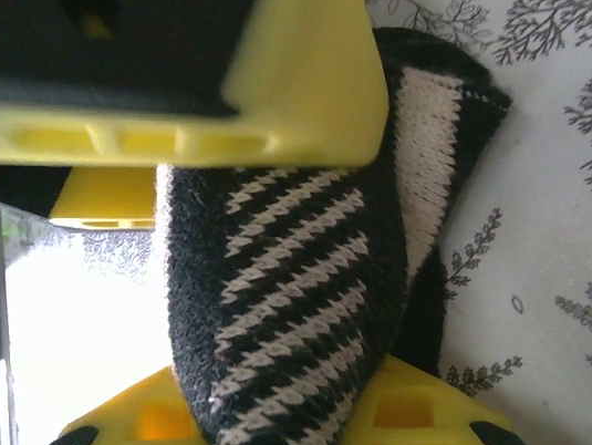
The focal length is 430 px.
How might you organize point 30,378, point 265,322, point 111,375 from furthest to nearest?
point 30,378 → point 111,375 → point 265,322

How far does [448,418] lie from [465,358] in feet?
0.083

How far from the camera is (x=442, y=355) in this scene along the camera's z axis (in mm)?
91

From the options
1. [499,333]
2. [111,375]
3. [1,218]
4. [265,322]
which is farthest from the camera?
[1,218]

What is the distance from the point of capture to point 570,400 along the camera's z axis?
7.6cm

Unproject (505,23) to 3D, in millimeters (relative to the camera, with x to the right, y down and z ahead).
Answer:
(45, -43, 93)

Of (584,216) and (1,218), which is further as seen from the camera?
(1,218)

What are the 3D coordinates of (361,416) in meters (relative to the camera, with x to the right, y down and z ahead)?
(0.010, 0.030, 0.067)

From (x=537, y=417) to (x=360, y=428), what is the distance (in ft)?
0.123

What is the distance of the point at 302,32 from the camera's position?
56 millimetres

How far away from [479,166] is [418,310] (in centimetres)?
3.3

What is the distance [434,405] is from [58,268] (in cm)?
20.7

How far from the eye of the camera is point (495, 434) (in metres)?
0.063

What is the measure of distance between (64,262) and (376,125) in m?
0.192

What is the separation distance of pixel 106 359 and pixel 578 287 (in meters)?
0.164

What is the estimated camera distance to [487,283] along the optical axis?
0.287ft

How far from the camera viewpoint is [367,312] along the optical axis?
0.228 ft

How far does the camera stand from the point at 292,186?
6.7cm

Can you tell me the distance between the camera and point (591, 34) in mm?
83

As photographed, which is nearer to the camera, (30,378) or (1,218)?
(30,378)

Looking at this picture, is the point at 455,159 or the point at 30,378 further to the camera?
the point at 30,378

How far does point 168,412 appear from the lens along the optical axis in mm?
67

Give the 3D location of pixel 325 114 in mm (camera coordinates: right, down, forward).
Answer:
(4, -16, 62)
